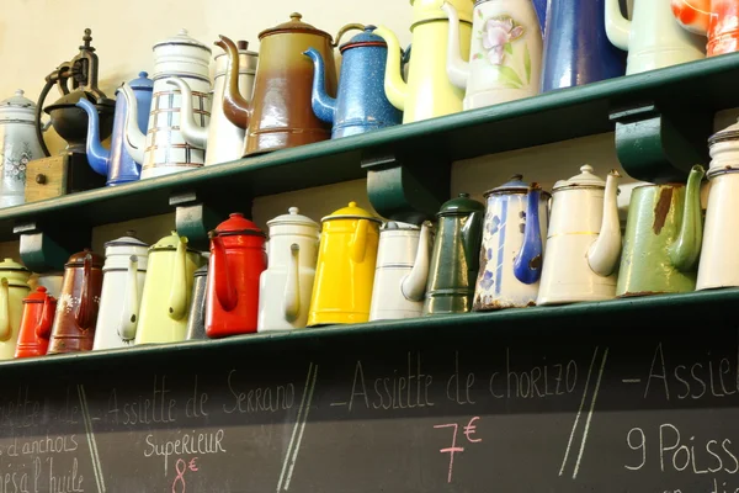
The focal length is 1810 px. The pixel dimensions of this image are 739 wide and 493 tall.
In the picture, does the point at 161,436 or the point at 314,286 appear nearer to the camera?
the point at 314,286

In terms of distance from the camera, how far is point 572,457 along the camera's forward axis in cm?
307

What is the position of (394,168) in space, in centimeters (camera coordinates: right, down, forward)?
(5, -14, 327)

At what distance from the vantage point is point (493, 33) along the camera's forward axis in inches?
122

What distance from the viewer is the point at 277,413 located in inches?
148

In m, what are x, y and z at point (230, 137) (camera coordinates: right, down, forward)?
(-0.29, -0.23, 3.76)

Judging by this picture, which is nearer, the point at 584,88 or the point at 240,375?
the point at 584,88

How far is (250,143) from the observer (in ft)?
11.7

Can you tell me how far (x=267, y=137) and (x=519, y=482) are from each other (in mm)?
867

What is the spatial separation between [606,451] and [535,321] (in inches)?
11.4

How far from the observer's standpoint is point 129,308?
12.6 ft

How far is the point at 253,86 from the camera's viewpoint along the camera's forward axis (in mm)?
3806

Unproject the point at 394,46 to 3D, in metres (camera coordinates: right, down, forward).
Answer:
(0.05, -0.38, 3.39)

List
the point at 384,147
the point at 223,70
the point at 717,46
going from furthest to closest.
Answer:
1. the point at 223,70
2. the point at 384,147
3. the point at 717,46

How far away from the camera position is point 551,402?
3144 mm

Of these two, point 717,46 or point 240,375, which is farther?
point 240,375

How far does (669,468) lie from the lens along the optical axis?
2.88 metres

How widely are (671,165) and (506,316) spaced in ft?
1.13

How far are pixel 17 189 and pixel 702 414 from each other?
223 centimetres

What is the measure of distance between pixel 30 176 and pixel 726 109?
2035mm

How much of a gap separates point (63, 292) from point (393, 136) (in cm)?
124

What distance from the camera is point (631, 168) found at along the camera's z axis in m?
2.79

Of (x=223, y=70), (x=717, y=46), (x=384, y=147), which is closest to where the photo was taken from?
(x=717, y=46)
